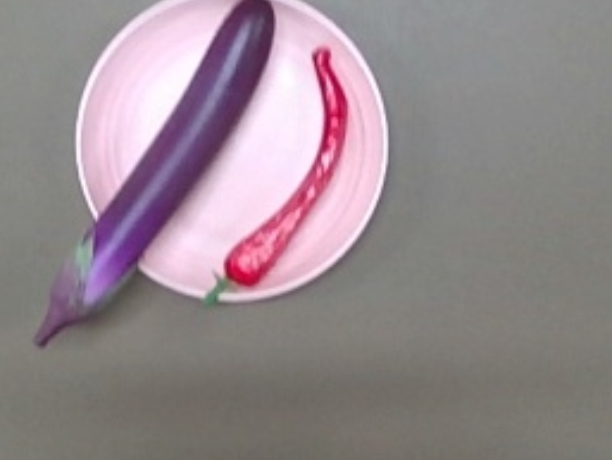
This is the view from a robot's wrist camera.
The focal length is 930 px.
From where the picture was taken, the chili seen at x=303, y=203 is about 23.3 inches away.
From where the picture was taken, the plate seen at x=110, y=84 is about 23.0 inches away.
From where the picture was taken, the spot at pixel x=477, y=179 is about 23.9 inches away.
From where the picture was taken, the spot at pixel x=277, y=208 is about 23.6 inches away.
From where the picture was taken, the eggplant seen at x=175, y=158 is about 22.1 inches away.
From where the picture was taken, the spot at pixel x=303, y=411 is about 24.5 inches away.
